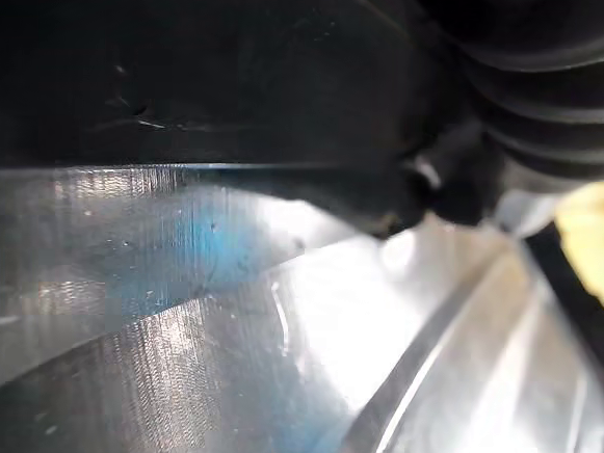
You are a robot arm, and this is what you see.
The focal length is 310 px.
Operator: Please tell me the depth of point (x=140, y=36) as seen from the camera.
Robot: 54 mm
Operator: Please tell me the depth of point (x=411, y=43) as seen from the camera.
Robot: 87 mm
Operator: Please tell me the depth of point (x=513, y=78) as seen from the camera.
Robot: 66 mm
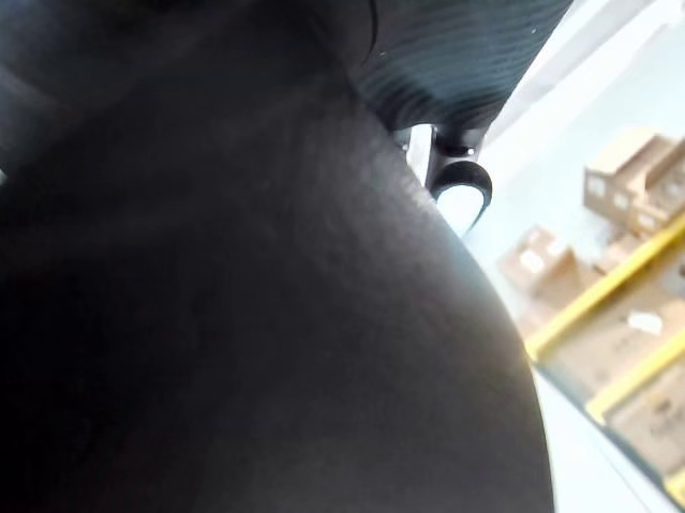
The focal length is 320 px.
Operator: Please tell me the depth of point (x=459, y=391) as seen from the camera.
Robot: 69 mm
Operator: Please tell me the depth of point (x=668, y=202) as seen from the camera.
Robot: 958 mm
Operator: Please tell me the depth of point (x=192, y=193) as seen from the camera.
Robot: 51 mm
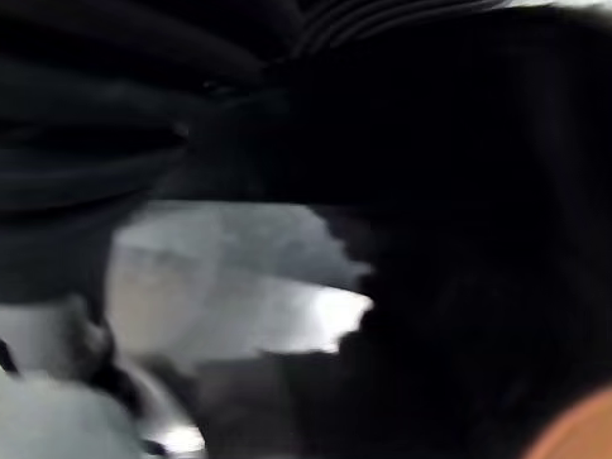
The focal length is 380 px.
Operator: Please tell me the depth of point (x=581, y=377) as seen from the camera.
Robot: 122 mm
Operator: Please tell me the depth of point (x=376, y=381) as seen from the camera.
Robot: 94 mm
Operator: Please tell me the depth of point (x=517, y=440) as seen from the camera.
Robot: 86 mm
